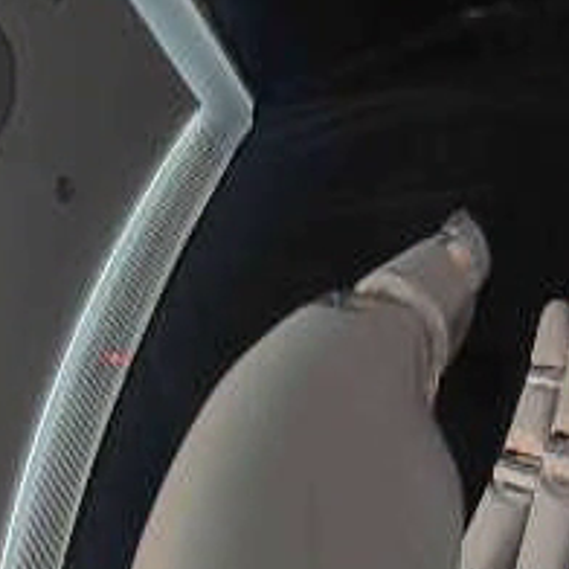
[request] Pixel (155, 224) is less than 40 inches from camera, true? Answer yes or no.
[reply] no
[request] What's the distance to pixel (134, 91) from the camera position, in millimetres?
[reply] 1536 millimetres
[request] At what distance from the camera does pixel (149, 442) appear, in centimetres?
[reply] 116.6 centimetres
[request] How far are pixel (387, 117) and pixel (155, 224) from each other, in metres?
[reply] 0.932 metres
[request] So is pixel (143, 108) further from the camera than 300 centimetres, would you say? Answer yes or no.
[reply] no
